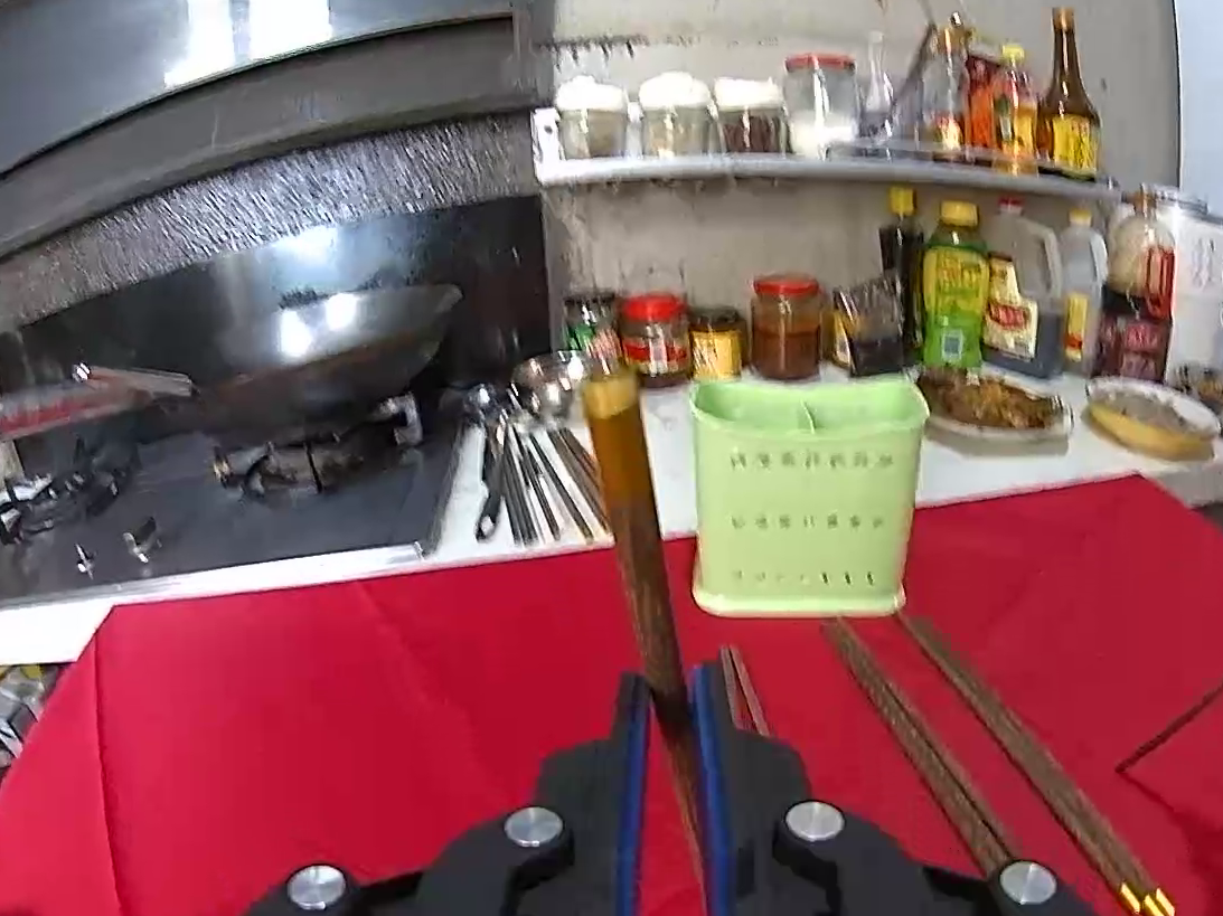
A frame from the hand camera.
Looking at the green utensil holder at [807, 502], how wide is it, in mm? Roughly 135mm
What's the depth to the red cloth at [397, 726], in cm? Roughly 36.2cm
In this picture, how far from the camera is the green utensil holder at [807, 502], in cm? Roughly 40.6cm
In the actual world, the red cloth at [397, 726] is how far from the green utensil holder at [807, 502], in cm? Roughly 27.3cm
